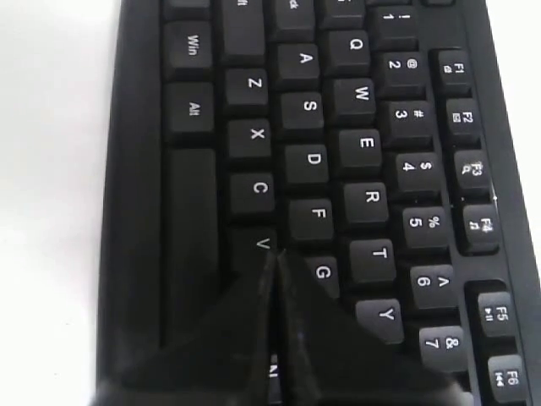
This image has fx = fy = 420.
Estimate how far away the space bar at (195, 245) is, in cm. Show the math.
Real size ~ 1.7 cm
Edge pixels: (164, 245), (217, 246)
Size in pixels = sqrt((217 - 164)**2 + (246 - 245)**2) = 53 px
Depth = focal length * real size / size in pixels = 420 * 1.7 / 53 = 13.5 cm
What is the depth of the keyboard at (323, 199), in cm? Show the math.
Real size ~ 14.3 cm
Edge pixels: (105, 195), (522, 203)
Size in pixels = sqrt((522 - 105)**2 + (203 - 195)**2) = 417 px
Depth = focal length * real size / size in pixels = 420 * 14.3 / 417 = 14.4 cm
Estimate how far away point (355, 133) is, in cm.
14.4
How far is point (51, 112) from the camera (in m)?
0.156
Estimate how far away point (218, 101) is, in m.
0.145
